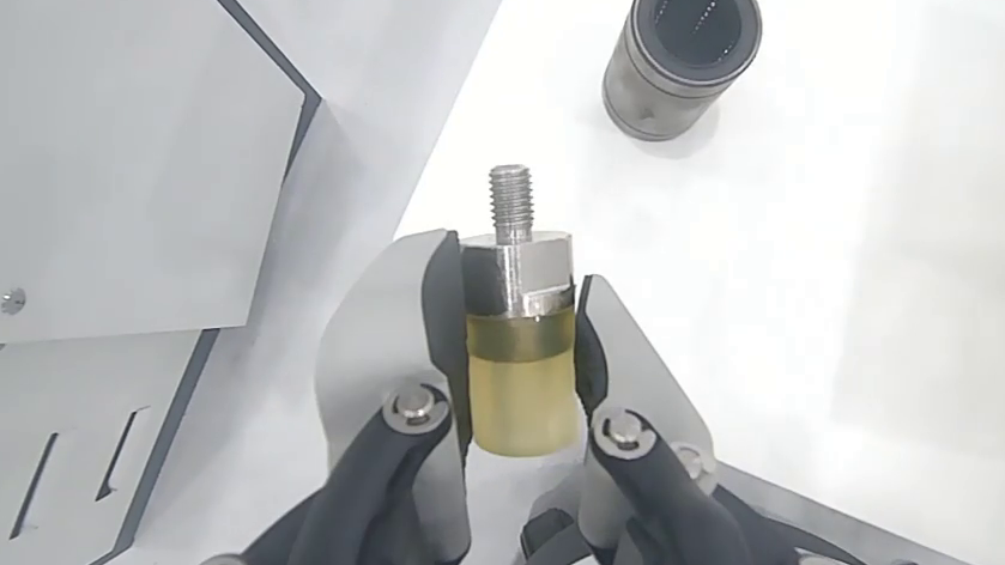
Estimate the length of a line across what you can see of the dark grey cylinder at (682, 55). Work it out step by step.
Actual size ≈ 4.8 cm
Endpoints: (630, 6), (722, 93)
Size in the image = √((722 - 630)² + (93 - 6)²) = 127 px
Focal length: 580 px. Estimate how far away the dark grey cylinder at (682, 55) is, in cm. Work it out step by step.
Distance = focal length × actual size / size in the image = 580 × 4.8 / 127 = 21.9 cm
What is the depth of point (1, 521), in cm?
55.3
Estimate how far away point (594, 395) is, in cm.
11.1
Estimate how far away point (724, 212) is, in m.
0.28
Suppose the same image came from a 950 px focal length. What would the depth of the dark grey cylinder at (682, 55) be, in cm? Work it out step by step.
Distance = focal length × actual size / size in the image = 950 × 4.8 / 127 = 35.9 cm
